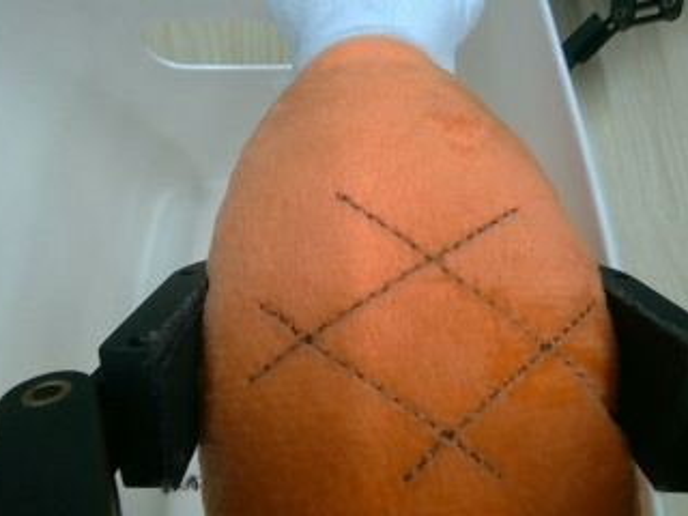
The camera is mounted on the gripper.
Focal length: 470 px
[request] depth from camera for the orange plush drumstick at (x=405, y=323)
[reply] ~2.6 inches
[request] Depth estimate for point (x=637, y=41), please.
[reply] ~11.6 inches
[request] At what distance from the camera does point (x=207, y=366) appear?
[reply] ~2.9 inches
